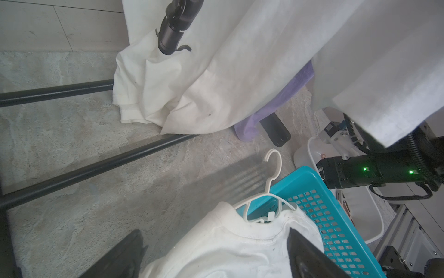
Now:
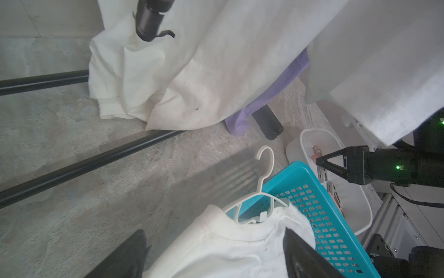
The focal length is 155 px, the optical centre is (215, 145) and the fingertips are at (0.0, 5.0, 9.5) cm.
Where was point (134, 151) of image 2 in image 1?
[150, 152]
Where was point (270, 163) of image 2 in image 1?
[278, 166]
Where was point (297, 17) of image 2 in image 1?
[301, 34]
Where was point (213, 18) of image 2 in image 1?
[226, 34]
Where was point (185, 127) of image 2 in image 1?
[198, 132]
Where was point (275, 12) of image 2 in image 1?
[282, 30]
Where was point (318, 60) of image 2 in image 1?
[323, 70]
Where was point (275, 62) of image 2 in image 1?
[282, 73]
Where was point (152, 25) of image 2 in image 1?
[173, 41]
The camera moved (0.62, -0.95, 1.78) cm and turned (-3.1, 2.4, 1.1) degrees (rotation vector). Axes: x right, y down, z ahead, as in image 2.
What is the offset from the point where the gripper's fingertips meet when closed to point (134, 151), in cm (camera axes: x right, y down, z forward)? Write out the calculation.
In image 1: (150, 152)
Lens distortion: small
With the camera's turn undone = (150, 152) rotated by (3.1, -2.4, -1.1) degrees = (142, 145)
Parallax in x = 142 - 134 = 8 px, too small to triangulate
Estimated depth: about 27.4 cm
Right of the camera: about -14.3 cm
Down from the camera: about 0.9 cm
From the fingertips = (right, down, depth) - fingertips = (-14.3, 0.9, 27.4) - (0.0, 5.0, 9.5) = (-14.3, -4.1, 17.9) cm
Between the fingers? no
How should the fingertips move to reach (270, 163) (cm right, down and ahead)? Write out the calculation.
In image 1: (278, 166)
Lens distortion: small
With the camera's turn undone = (278, 166) rotated by (3.1, -2.4, -1.1) degrees = (271, 156)
Parallax in y = 156 - 163 = -7 px, too small to triangulate
Estimated depth: about 23.1 cm
Right of the camera: about 8.2 cm
Down from the camera: about 2.5 cm
From the fingertips = (right, down, depth) - fingertips = (8.2, 2.5, 23.1) - (0.0, 5.0, 9.5) = (8.2, -2.5, 13.6) cm
Between the fingers? no
